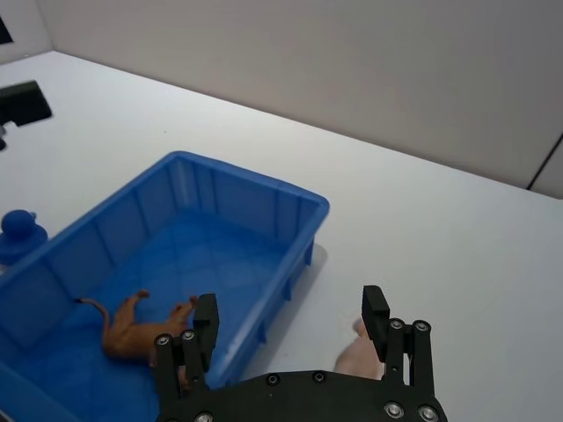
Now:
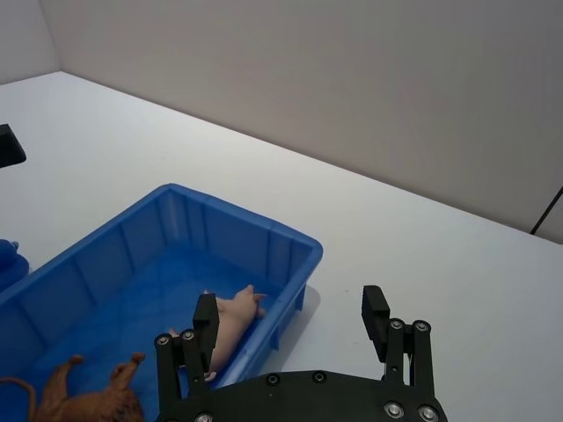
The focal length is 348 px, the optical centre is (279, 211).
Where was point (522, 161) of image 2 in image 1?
[519, 118]
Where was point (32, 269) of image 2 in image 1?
[51, 236]
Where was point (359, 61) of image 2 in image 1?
[357, 26]
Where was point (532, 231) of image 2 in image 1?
[529, 186]
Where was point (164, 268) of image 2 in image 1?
[177, 232]
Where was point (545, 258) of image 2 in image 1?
[541, 211]
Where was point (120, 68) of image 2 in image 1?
[116, 45]
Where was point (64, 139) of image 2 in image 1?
[68, 117]
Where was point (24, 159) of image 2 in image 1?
[49, 115]
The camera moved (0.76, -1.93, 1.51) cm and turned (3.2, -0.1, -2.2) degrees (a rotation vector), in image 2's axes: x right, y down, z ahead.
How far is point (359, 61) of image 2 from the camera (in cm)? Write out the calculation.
Match in image 1: (357, 26)
Lens distortion: small
Corrected for the turn = (357, 26) rotated by (-3.2, 0.1, 2.2) degrees = (362, 53)
Shift in y = 53 - 61 = -8 px, too small to triangulate
Depth ~ 45.4 cm
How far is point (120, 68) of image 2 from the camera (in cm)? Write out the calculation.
Match in image 1: (116, 45)
Lens distortion: small
Corrected for the turn = (116, 45) rotated by (-3.2, 0.1, 2.2) degrees = (127, 62)
Shift in x = 127 - 120 = 7 px, too small to triangulate
Depth ~ 70.1 cm
